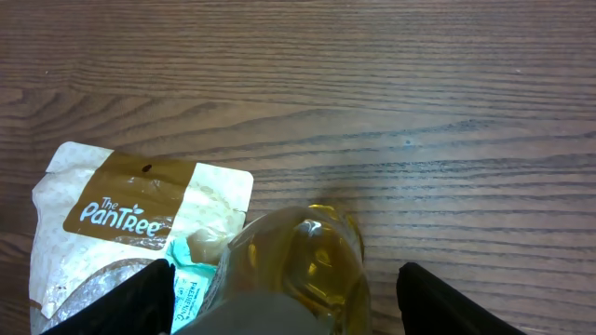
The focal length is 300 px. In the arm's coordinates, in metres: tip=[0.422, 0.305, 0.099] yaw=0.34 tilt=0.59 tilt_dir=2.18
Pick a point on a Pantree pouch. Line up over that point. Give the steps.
Pantree pouch: at (123, 203)
Going straight down, the gripper lands at: (323, 240)
Offset right in the image ≈ -0.133 m
Offset up in the image ≈ 0.024 m
Image right, in the arm's axes = (cos(yaw), sin(yaw)) = (cos(0.34), sin(0.34)) = (0.943, 0.333)
Image up, in the arm's axes = (-sin(yaw), cos(yaw)) = (-0.333, 0.943)
Move = offset right · image right + offset up · image up = -0.133 · (0.943, 0.333) + 0.024 · (-0.333, 0.943) = (-0.133, -0.022) m
Goal = tip + move = (0.422, 0.305) + (-0.133, -0.022) = (0.289, 0.283) m
Distance to move = √((-0.133)² + (-0.022)²) = 0.135 m
Lined up already (within 0.02 m)? 0.135 ≥ 0.02, so no
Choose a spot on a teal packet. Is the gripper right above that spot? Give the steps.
Teal packet: at (196, 274)
Going straight down, the gripper lands at: (323, 240)
Offset right in the image ≈ -0.065 m
Offset up in the image ≈ -0.014 m
Image right, in the arm's axes = (cos(yaw), sin(yaw)) = (cos(0.34), sin(0.34)) = (0.943, 0.333)
Image up, in the arm's axes = (-sin(yaw), cos(yaw)) = (-0.333, 0.943)
Move = offset right · image right + offset up · image up = -0.065 · (0.943, 0.333) + (-0.014) · (-0.333, 0.943) = (-0.057, -0.035) m
Goal = tip + move = (0.422, 0.305) + (-0.057, -0.035) = (0.365, 0.270) m
Distance to move = √((-0.057)² + (-0.035)²) = 0.067 m
Lined up (within 0.02 m)? 0.067 ≥ 0.02, so no
